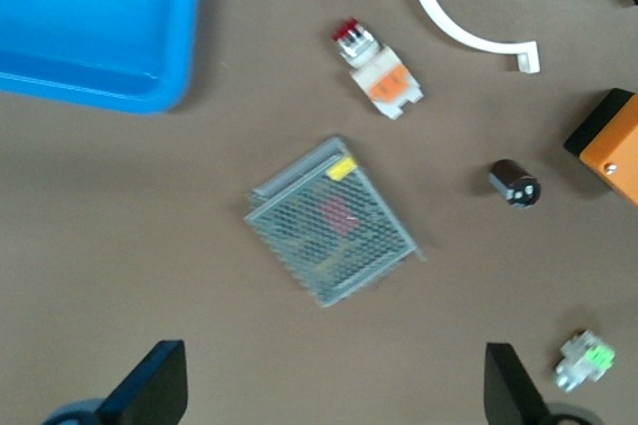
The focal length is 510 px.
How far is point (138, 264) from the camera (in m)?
0.457
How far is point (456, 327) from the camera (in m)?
0.518
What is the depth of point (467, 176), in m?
0.463
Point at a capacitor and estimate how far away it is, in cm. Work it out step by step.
Location: (514, 184)
Endpoints: (494, 162), (534, 202)
Size in pixels = sqrt((534 - 494)^2 + (202 - 162)^2) = 57 px
Real size: about 5.1 cm
Depth = focal length * real size / size in pixels = 510 * 5.1 / 57 = 45.6 cm
